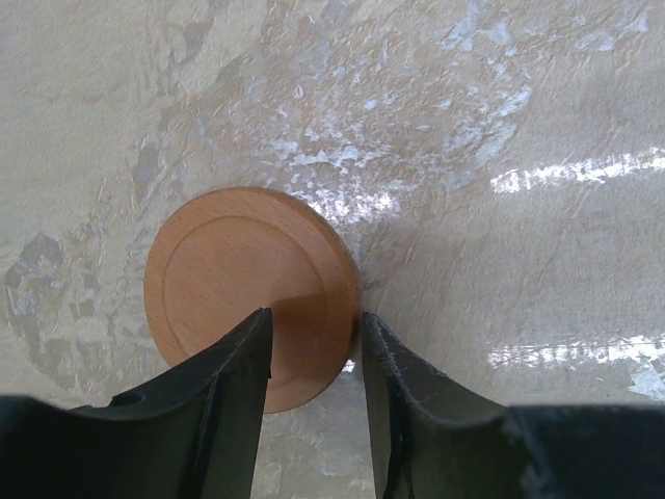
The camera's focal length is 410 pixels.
Q: How far away does the orange-tan coaster at column 229, row 270 sit from the point where this was shot? A rough figure will do. Tell me briefly.
A: Close to 15 cm.
Q: What depth does the camera see the point at column 451, row 224 at? A rough figure will do. Tell me briefly.
A: 14 cm.
Q: Determine whether the point at column 467, row 382 is located at a distance greater than 10 cm from the camera. (Y/N)
A: Y.
Q: How far into the scene is the point at column 649, row 138, counting from the camera? A rough figure will do. Tell me briefly.
A: Roughly 12 cm from the viewpoint.
Q: What's the distance from my viewpoint to the point at column 83, row 203? A rough figure will do. Tell me briefly.
A: 18 cm from the camera.
Q: depth from camera for the point at column 201, row 132
A rough figure will do. Tell me briefly.
A: 16 cm.
Q: Which is nearer to us in this shot, the point at column 204, row 138 or the point at column 431, row 126? Tell me briefly.
A: The point at column 431, row 126 is in front.
